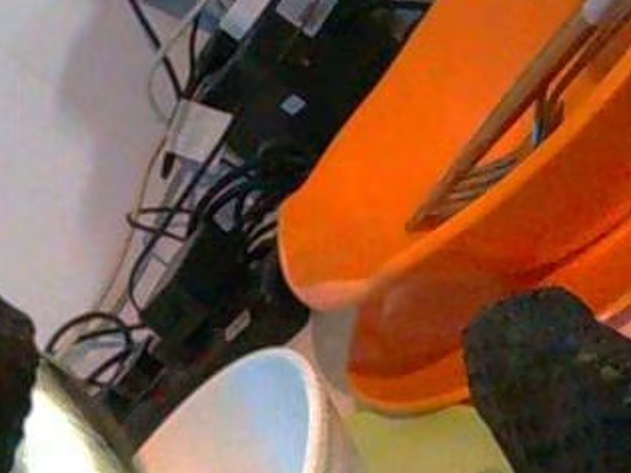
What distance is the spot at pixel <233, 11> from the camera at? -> 0.599 metres
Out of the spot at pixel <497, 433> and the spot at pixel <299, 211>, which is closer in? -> The spot at pixel <497, 433>
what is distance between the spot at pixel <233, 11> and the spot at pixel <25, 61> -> 0.254 metres
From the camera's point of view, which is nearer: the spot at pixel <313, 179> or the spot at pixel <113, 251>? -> The spot at pixel <313, 179>
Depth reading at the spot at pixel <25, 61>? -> 0.737 metres
